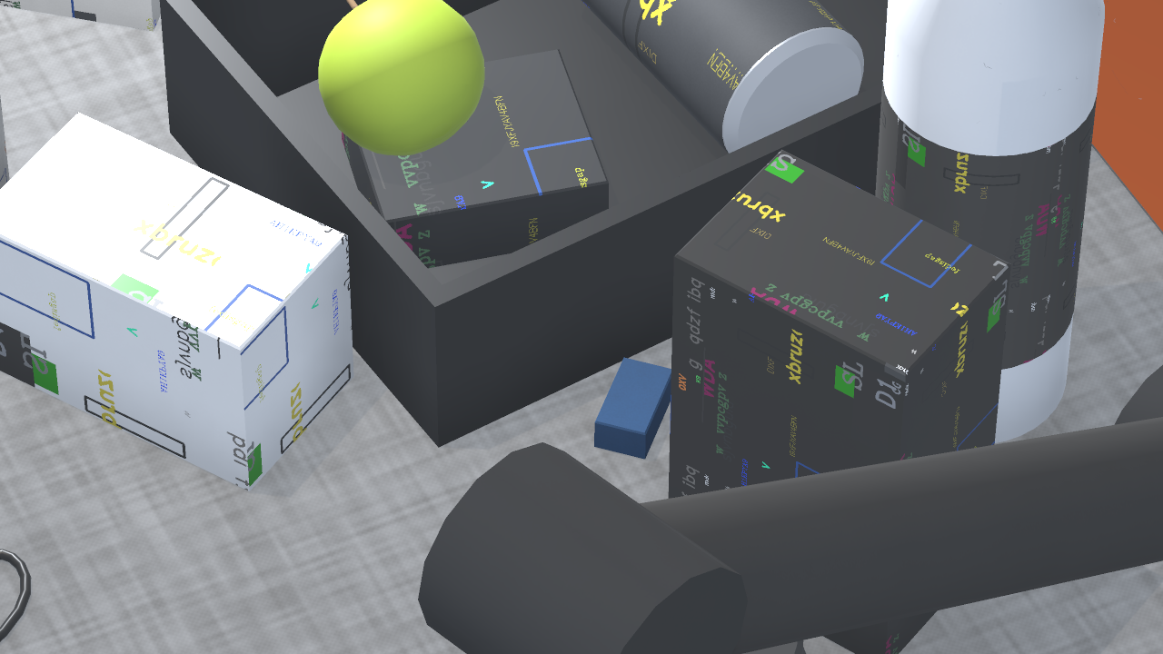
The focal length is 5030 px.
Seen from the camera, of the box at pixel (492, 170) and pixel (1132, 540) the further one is the box at pixel (492, 170).
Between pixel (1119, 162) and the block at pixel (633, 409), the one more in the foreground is the block at pixel (633, 409).
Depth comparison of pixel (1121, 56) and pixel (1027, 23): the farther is pixel (1121, 56).
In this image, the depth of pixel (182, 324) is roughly 1.8 m.
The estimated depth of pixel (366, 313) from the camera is 1.9 m.
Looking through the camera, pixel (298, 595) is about 1.8 m away.
